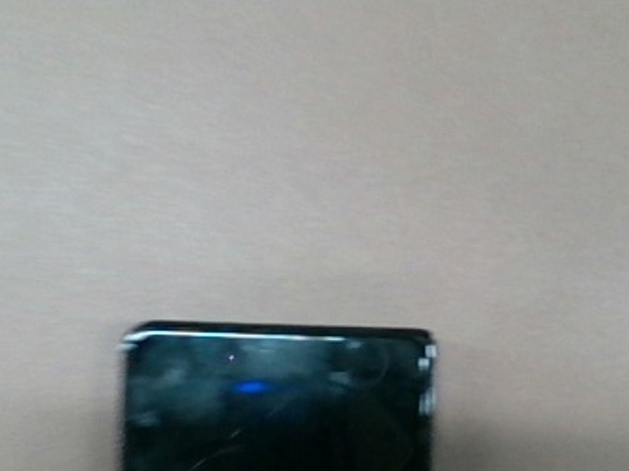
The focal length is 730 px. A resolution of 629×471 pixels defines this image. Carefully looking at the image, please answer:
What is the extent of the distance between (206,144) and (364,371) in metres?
0.064

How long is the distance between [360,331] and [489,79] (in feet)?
0.223

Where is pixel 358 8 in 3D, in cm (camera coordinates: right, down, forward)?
(1.0, -5.3, 17.8)

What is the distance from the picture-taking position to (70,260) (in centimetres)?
16.7

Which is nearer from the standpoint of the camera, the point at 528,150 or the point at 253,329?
the point at 253,329

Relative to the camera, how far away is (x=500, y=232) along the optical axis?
0.568 ft

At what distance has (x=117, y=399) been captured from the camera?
16.3cm

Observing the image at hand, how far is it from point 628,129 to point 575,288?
40 millimetres

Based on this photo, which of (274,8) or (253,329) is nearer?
(253,329)

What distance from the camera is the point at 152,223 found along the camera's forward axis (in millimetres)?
169

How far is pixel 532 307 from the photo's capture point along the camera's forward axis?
0.171 m

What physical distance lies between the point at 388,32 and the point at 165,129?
0.057 m

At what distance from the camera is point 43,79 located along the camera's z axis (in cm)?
17.2

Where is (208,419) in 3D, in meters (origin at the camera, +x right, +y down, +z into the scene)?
(-0.023, 0.040, 0.152)

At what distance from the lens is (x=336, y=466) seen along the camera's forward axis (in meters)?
0.152

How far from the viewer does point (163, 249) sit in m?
0.168

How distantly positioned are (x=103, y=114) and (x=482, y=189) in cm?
9.0

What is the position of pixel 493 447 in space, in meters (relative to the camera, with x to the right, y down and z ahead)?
(0.042, 0.050, 0.167)

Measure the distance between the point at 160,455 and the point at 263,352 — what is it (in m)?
0.031

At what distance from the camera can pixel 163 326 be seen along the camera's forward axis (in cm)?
15.5
